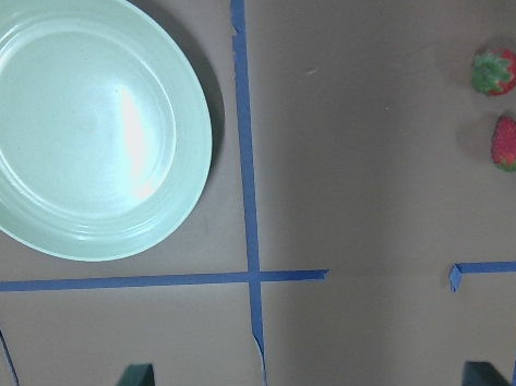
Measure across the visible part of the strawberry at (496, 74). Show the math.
Real span ≈ 3.0 cm
Edge pixels: (496, 49), (496, 95)
Apparent span = 95 - 49 = 46 px
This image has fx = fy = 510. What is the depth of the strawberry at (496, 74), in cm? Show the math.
Distance = focal length * real span / apparent span = 510 * 3.0 / 46 = 33.3 cm
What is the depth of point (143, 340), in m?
0.463
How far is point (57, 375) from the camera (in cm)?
48.2
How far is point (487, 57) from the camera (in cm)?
34.3
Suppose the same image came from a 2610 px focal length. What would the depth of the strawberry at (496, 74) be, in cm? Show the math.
Distance = focal length * real span / apparent span = 2610 * 3.0 / 46 = 170.2 cm
